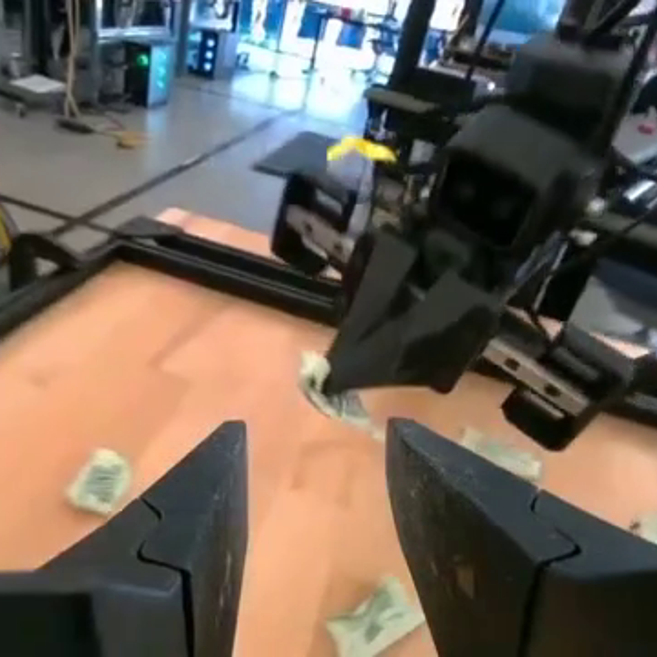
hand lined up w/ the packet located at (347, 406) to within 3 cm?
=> nope
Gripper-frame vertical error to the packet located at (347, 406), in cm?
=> 5.7 down
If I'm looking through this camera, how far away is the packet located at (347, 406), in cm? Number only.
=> 24.7
